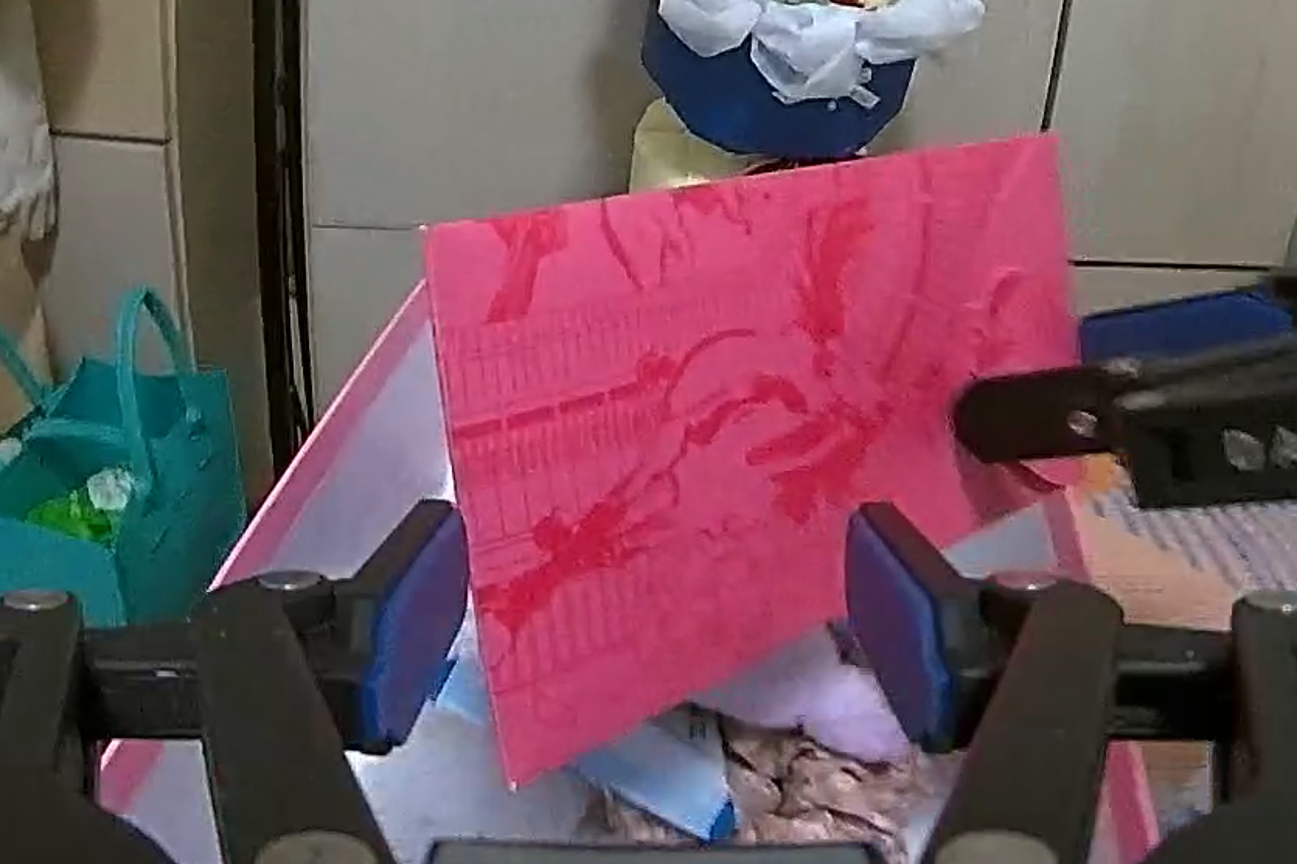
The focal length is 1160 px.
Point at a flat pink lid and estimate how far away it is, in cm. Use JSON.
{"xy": [746, 387], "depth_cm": 19.7}
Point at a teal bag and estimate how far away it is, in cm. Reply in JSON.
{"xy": [93, 480], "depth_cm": 94.4}
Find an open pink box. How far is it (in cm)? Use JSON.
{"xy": [311, 457], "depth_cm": 28.5}
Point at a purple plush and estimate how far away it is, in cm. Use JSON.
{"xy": [824, 690], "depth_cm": 28.0}
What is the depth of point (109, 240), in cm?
115.4
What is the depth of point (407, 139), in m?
1.032
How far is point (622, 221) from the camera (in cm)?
18.9
